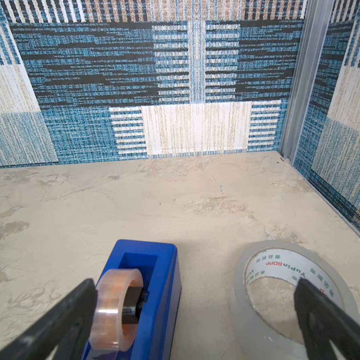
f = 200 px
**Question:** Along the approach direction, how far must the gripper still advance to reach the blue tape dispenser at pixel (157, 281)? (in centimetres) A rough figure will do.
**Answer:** 5 centimetres

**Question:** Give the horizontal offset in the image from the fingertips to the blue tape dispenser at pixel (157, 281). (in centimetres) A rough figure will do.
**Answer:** left: 3 centimetres

